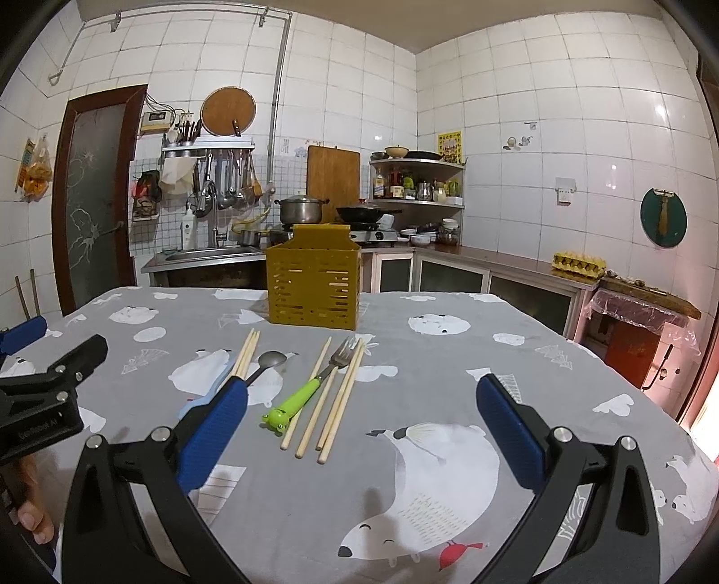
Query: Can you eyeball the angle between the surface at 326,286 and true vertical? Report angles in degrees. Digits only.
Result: 0
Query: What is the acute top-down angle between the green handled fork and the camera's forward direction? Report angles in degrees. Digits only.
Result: 20
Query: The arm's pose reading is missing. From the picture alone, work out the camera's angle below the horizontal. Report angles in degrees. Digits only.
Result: 16
